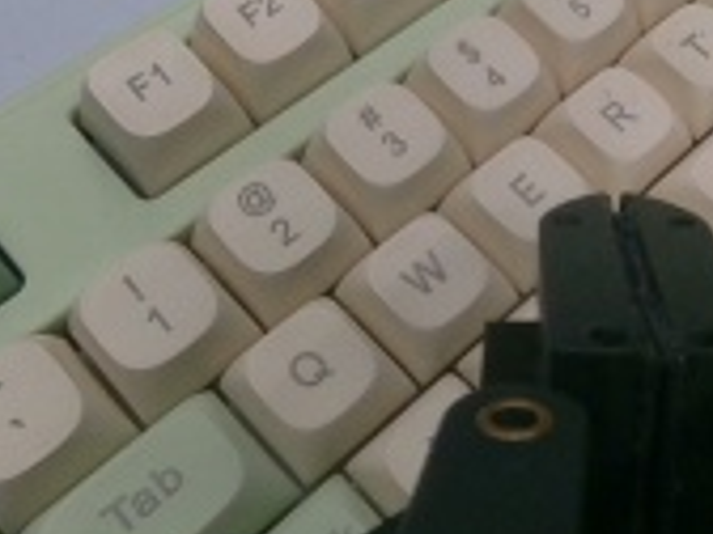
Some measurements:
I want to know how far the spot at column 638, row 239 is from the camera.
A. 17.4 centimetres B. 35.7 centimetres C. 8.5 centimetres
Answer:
C. 8.5 centimetres
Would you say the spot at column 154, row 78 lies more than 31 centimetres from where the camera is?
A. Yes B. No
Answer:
B. No
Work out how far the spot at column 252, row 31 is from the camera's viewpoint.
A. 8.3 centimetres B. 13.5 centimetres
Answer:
B. 13.5 centimetres
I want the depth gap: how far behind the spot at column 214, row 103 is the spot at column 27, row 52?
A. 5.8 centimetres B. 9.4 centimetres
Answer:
A. 5.8 centimetres
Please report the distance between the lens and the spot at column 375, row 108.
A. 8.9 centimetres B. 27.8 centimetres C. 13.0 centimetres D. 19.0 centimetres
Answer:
C. 13.0 centimetres
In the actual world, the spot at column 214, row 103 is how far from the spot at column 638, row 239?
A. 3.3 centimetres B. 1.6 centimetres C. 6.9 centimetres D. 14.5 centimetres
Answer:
C. 6.9 centimetres
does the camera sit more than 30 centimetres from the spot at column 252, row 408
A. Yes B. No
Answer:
B. No
